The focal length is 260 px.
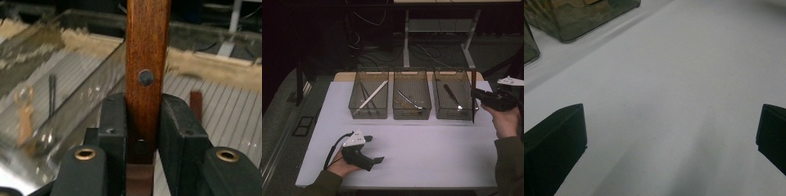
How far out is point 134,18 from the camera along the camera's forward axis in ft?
0.262

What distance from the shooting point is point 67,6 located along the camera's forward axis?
1500mm

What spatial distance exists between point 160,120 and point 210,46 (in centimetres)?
29.6

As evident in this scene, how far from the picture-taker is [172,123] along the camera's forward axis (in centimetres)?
8.1

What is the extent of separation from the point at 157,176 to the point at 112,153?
0.214 meters

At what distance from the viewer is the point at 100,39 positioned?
44.9 centimetres

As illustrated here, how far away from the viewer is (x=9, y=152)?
0.757ft

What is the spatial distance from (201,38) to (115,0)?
1214 millimetres

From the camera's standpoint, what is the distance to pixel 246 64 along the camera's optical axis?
0.349 m

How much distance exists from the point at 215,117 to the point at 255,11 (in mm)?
1694

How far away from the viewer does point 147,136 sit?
92 millimetres

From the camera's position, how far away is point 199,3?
5.100 feet

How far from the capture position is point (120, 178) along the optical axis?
0.074 m

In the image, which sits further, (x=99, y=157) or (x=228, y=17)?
(x=228, y=17)

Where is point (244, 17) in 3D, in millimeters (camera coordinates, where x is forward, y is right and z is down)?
(1778, 775, -554)

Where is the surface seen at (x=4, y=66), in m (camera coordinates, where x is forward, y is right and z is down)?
(0.377, -0.194, -0.049)

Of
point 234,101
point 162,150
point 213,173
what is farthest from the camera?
point 234,101

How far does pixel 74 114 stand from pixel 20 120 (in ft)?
0.370

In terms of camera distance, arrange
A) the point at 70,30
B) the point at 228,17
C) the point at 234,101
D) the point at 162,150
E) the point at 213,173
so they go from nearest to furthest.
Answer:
1. the point at 213,173
2. the point at 162,150
3. the point at 234,101
4. the point at 70,30
5. the point at 228,17

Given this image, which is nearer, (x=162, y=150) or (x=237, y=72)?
(x=162, y=150)

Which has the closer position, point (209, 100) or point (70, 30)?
point (209, 100)

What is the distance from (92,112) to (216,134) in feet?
0.505

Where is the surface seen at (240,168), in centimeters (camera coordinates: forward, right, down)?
(6.6, 2.7, 1.8)
